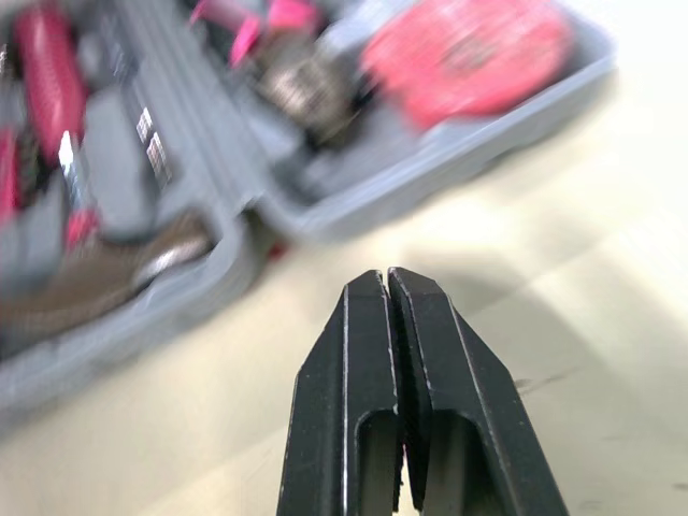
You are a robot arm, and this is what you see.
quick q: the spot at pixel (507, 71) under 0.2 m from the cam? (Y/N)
Y.

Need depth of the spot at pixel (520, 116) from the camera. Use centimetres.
10.9 cm.

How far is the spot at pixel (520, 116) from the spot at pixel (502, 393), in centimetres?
7.8 cm.

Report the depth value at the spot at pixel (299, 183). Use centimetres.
12.9 cm.

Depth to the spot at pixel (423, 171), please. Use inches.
4.3 in.

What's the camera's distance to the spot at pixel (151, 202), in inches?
5.2 in.

